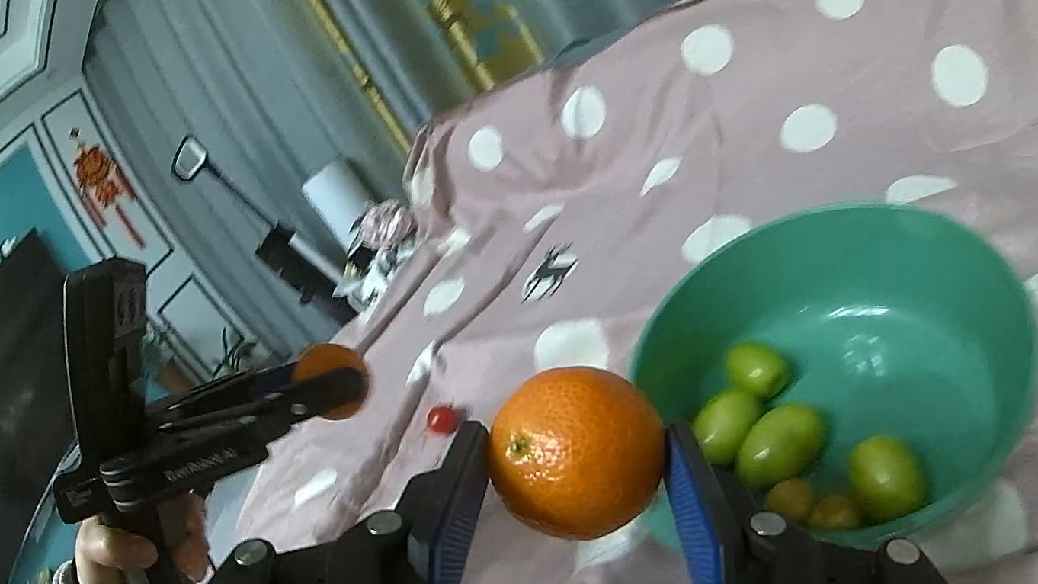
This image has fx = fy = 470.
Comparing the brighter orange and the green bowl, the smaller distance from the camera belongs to the brighter orange.
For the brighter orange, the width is 4.2 cm.
